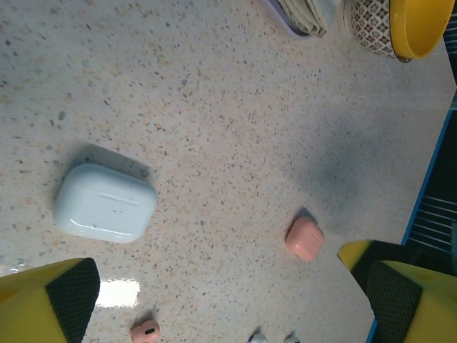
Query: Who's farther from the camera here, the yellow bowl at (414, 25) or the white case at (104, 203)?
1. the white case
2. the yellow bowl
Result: 2. the yellow bowl
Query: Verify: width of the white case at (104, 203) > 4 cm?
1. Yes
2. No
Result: 1. Yes
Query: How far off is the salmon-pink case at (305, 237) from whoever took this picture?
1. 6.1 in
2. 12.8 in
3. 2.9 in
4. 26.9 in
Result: 2. 12.8 in
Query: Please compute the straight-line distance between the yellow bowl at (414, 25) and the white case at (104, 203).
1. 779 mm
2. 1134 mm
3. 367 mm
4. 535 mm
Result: 3. 367 mm
